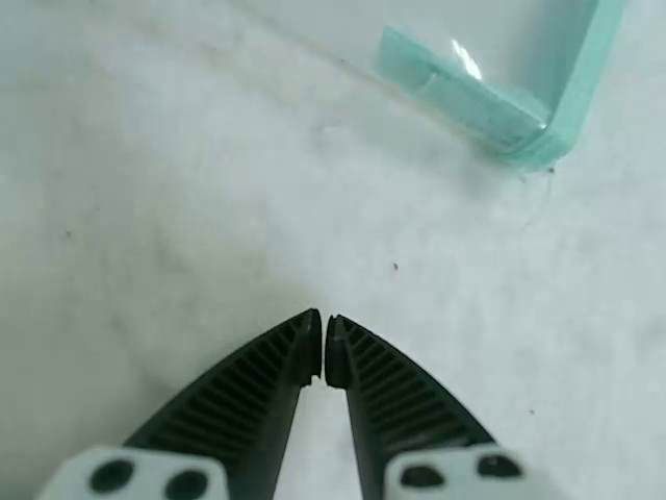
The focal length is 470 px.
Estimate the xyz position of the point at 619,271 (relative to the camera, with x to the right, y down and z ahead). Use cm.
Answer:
(11.3, 0.9, 19.3)

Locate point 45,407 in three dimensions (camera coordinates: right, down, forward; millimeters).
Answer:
(-97, 51, 152)

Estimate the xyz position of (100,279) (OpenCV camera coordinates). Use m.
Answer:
(-0.082, 0.010, 0.159)

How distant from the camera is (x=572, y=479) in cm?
17.7

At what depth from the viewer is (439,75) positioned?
17.7 centimetres

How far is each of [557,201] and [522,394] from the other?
78mm

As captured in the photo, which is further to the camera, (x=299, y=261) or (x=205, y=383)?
(x=299, y=261)

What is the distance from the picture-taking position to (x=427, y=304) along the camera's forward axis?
0.18m

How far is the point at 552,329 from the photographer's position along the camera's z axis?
18.5 centimetres

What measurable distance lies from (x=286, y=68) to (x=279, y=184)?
0.04 m

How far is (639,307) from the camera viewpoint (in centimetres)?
19.3

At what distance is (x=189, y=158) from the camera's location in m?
0.17

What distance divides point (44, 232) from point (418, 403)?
0.14 meters

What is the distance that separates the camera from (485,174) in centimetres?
18.8

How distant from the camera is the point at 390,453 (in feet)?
0.28

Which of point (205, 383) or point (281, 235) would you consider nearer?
point (205, 383)

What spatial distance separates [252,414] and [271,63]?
5.20 inches

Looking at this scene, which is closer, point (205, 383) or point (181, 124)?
point (205, 383)

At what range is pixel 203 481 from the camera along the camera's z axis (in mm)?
77

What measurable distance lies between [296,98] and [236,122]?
0.079 feet

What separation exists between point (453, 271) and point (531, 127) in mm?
61
